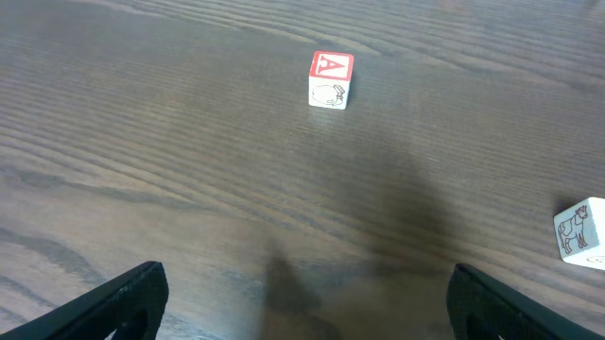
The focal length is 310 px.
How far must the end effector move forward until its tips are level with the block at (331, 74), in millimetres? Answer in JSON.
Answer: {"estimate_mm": 162}
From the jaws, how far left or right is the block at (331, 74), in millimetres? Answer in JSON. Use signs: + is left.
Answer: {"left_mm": -20}
